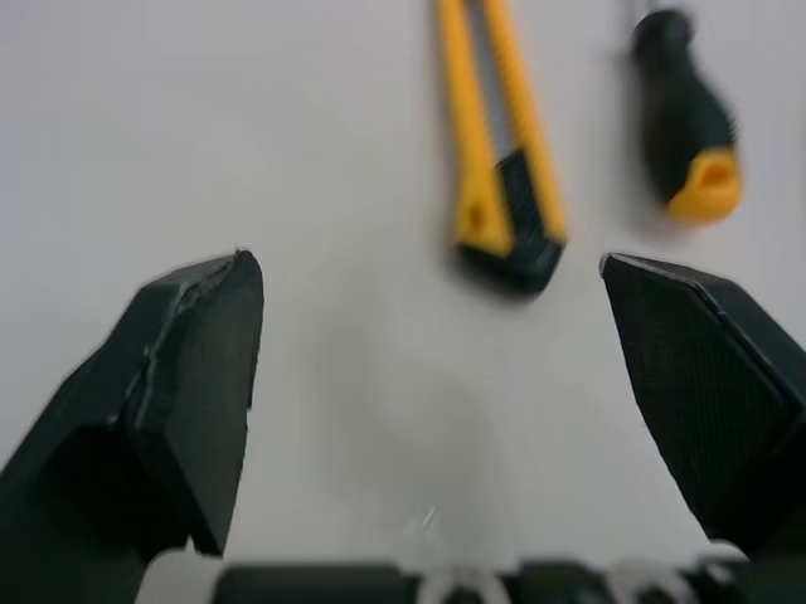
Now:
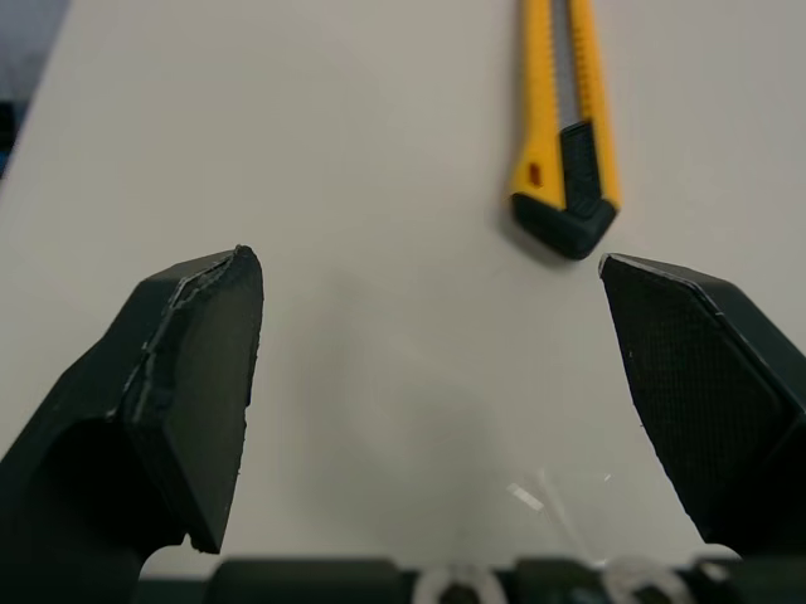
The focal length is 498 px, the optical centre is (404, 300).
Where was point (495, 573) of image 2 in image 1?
on the gripper
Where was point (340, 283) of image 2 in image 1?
hidden
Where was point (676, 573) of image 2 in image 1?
on the gripper
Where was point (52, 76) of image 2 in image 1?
out of view
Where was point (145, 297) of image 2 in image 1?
on the gripper
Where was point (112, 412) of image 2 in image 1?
on the gripper
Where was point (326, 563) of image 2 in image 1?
on the gripper
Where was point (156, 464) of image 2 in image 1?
on the gripper
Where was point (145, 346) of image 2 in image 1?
on the gripper
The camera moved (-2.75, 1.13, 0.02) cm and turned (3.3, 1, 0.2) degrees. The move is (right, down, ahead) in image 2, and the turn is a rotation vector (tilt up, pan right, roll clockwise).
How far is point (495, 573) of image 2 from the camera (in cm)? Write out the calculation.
In image 1: it moves with the camera, so can't triangulate
Depth by eye ≈ 5.2 cm
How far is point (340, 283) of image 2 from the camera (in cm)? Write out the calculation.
In image 1: hidden, so can't triangulate
Depth by eye ≈ 14.3 cm
